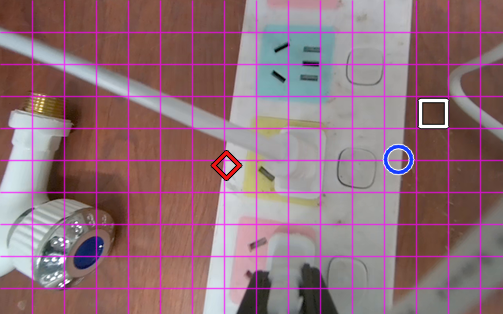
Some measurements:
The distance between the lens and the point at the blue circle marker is 9.7 cm.
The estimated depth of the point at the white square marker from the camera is 12.3 cm.
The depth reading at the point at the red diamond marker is 11.4 cm.
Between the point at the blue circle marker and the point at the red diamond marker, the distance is 7.0 cm.
